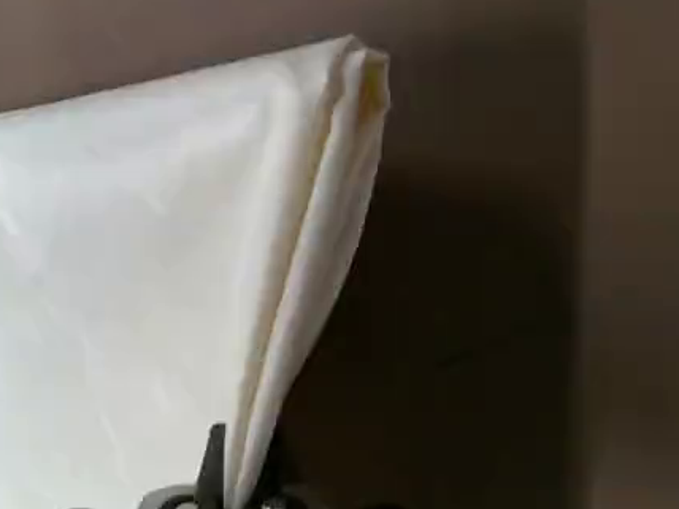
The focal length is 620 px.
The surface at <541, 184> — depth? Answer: 5.9 inches
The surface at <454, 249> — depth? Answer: 6.3 inches
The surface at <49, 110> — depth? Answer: 8.3 inches
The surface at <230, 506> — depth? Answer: 4.6 inches
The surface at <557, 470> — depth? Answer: 6.1 inches
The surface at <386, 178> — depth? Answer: 6.5 inches
